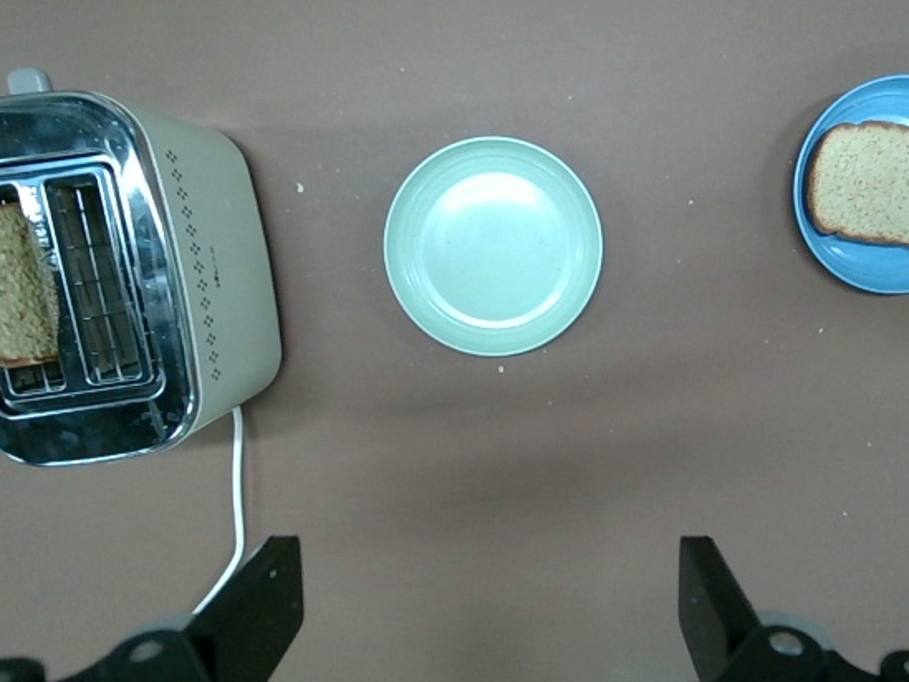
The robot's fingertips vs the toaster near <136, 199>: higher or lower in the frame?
lower
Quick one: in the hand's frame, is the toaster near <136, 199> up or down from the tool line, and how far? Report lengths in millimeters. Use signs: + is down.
-110
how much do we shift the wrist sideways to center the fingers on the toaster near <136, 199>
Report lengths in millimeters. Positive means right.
-252
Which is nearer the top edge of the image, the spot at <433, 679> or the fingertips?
the fingertips
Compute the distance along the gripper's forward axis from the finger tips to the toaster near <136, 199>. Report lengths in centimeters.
26.6
